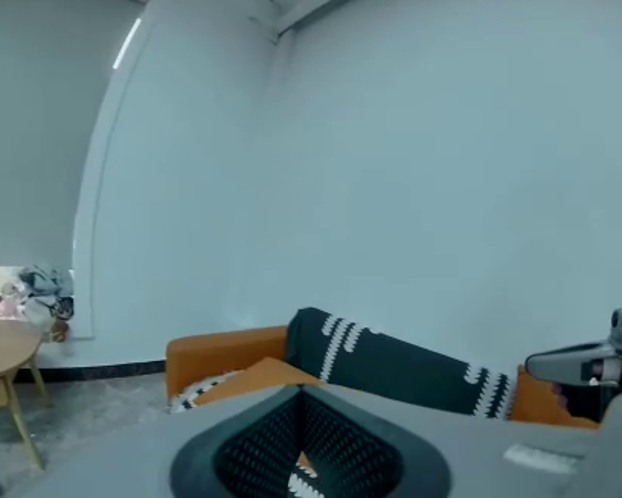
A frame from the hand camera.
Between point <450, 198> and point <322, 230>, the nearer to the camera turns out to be point <450, 198>.
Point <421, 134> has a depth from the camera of 34.0 in.
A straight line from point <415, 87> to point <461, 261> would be 30.8 in long.
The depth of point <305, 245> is 46.2 in.
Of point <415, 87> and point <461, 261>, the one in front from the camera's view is point <461, 261>.
